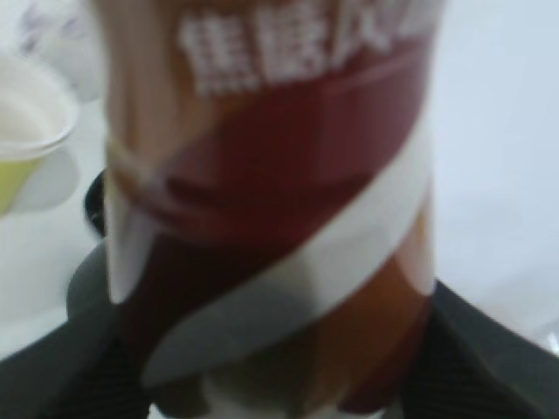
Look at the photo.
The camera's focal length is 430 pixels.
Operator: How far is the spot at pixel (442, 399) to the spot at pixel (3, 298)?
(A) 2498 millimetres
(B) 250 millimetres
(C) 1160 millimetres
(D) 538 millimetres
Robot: B
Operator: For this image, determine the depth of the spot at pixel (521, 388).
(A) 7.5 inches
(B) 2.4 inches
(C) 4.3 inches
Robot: B
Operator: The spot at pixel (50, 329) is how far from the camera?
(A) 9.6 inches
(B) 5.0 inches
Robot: A
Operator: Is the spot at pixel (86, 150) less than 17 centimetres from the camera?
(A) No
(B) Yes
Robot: A
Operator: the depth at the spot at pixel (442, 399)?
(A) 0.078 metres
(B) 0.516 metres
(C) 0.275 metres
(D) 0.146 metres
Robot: A
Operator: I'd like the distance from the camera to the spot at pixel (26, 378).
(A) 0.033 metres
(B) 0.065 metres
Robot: B
